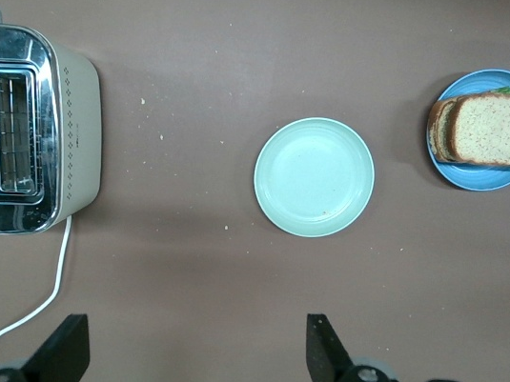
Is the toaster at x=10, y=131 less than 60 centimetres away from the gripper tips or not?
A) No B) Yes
B) Yes
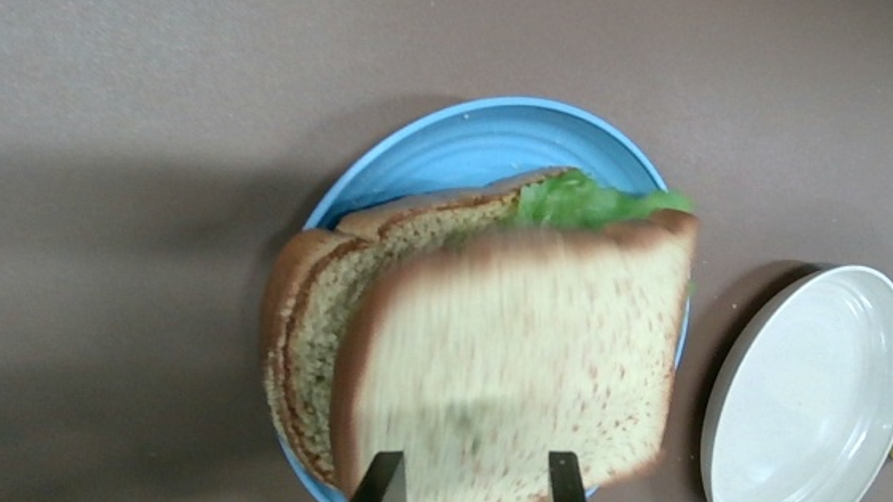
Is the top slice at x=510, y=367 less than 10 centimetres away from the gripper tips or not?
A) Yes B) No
A) Yes
